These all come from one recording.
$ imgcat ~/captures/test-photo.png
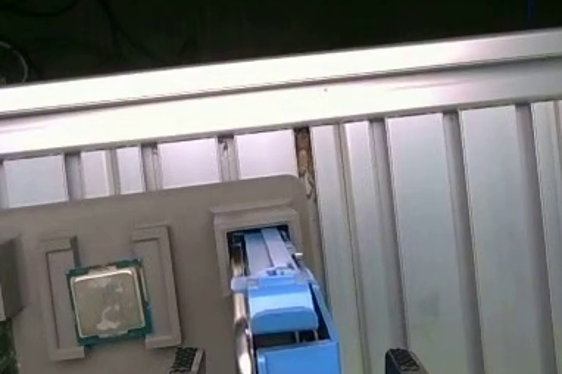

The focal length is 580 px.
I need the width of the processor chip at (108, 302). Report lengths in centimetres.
3.6 centimeters
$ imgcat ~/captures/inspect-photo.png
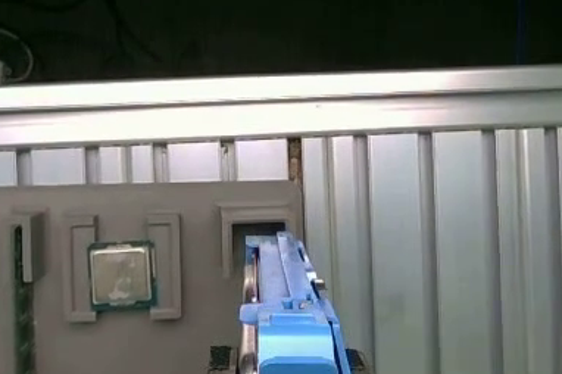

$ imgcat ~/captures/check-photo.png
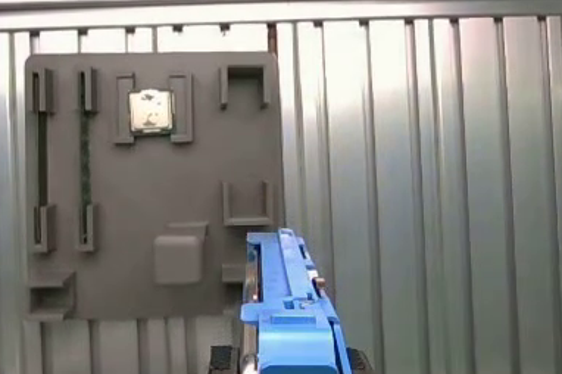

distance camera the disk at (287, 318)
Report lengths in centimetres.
14.0 centimeters
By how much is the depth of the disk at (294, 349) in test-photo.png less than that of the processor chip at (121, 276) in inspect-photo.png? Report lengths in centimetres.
17.6 centimeters
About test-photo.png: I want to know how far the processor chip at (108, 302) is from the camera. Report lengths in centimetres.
28.0 centimeters
